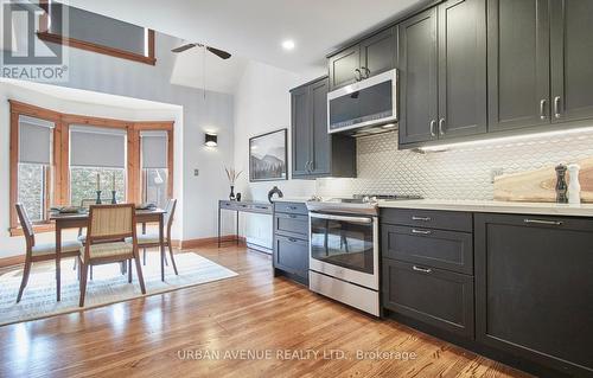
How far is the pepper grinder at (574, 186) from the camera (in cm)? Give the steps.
Edges: (574, 163), (574, 204)
Actual span: about 24.4 cm
Span in the image = 204 - 163 = 41 px
Focal length: about 290 px
Distance from the camera = focal length * actual span / span in the image = 290 * 24.4 / 41 = 172.6 cm
